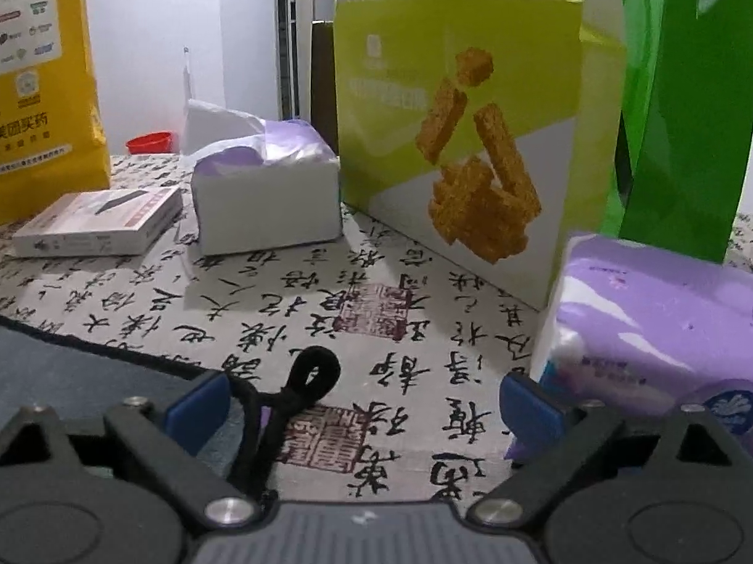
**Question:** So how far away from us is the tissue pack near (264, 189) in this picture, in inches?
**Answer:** 11.4

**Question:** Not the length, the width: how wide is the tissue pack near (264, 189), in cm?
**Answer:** 9.6

